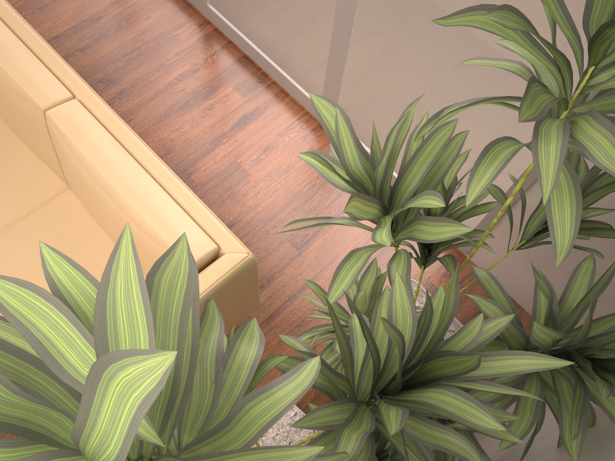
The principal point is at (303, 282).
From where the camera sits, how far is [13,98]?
6.41 feet

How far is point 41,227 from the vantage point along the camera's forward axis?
217 cm

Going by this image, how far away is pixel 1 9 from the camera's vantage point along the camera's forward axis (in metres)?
2.04

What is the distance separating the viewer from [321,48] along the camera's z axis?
8.09ft

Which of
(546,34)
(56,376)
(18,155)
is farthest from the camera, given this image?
(18,155)

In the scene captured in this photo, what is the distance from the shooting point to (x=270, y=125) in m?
2.89

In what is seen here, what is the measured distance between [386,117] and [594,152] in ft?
5.27

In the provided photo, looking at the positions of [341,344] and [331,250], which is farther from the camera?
[331,250]

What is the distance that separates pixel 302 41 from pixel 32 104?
4.17ft

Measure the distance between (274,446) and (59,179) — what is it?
2.08 m

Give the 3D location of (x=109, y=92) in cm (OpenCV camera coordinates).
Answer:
(-106, -103, 290)

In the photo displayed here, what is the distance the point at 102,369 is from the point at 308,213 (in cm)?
236

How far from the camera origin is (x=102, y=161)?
1.81 meters

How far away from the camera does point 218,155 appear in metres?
2.81

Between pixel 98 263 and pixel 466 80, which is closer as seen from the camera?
pixel 466 80

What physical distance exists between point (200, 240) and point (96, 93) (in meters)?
0.73

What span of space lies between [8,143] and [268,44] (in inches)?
53.8

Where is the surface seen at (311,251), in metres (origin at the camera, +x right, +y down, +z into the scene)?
(0.04, -0.15, 2.66)

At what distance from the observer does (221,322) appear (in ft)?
3.20

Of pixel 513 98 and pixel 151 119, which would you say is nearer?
pixel 513 98

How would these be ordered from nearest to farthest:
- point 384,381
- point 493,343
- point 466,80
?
point 384,381 < point 493,343 < point 466,80

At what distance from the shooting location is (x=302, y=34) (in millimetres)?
2504

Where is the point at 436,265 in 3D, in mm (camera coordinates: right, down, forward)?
(672, -83, 2684)
